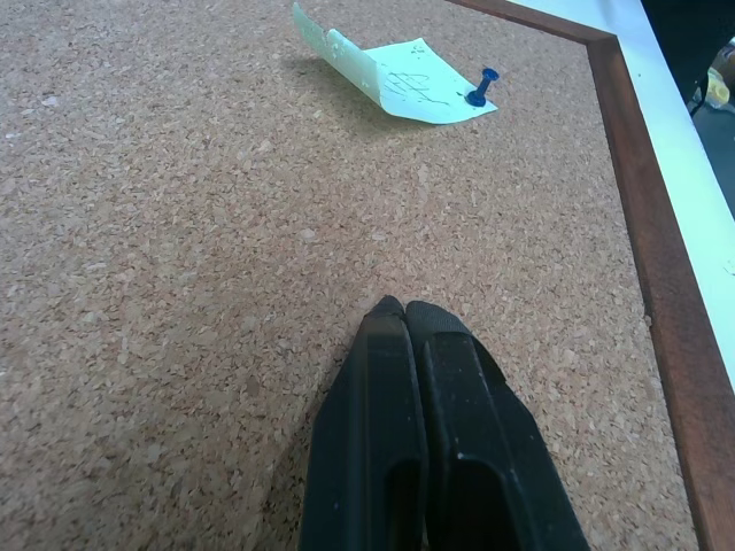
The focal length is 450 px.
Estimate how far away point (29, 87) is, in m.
0.128
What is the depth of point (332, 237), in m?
0.118
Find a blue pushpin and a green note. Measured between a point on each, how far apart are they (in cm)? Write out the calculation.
Blue pushpin: pixel (479, 95), depth ≈ 17.0 cm
Green note: pixel (396, 78), depth ≈ 17.2 cm
Offset in the image plane ≈ 3.2 cm
Depth offset = 17.2 - 17.0 = 0.2 cm
Straight-line distance = √(offset in the image plane² + depth offset²) = √(3.2² + 0.2²) = 3.2 cm
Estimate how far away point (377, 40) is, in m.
0.188
